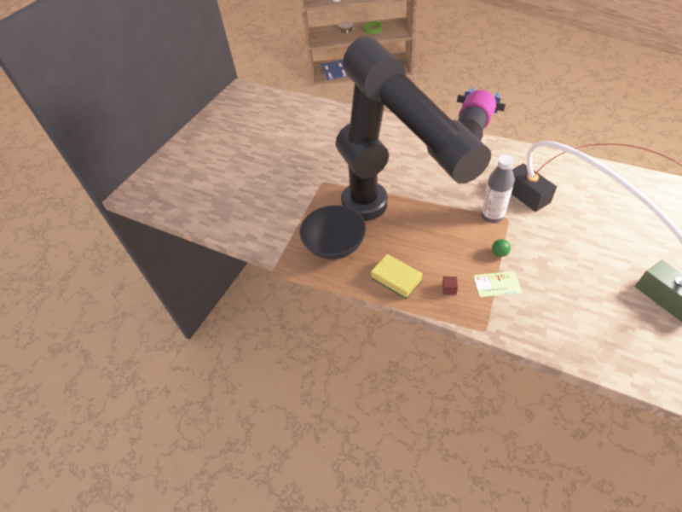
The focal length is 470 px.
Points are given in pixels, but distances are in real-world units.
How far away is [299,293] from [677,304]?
1.29 metres

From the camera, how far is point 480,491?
139.8cm

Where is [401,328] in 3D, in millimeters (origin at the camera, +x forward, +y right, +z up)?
(1758, 227, -272)

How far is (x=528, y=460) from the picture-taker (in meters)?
1.44

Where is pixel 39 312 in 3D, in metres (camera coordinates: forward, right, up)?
(1.933, -1.236, -0.232)

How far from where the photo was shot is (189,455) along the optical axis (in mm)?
1529

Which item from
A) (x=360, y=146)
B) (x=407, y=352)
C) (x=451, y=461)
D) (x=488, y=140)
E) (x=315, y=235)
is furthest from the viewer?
(x=407, y=352)

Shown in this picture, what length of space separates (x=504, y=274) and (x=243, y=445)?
1.03 m

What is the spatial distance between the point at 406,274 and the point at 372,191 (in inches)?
8.72

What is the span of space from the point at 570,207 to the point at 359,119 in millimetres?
550

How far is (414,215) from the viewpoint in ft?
3.69

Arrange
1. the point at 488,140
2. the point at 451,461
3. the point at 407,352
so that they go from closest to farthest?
the point at 488,140 → the point at 451,461 → the point at 407,352

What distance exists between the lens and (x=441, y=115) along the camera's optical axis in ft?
2.88

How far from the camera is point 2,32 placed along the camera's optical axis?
2.976ft

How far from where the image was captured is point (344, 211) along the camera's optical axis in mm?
1086

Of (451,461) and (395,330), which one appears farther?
(395,330)

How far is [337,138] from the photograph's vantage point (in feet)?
3.37

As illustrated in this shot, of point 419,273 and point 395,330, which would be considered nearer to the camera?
point 419,273

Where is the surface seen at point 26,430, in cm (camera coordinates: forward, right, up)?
(162.3, -108.5, -60.0)

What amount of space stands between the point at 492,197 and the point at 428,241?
16.8 centimetres

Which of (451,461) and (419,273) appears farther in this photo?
(451,461)

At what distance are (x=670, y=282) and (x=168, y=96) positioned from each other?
1.29 m

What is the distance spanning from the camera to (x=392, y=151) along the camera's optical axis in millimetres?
1276
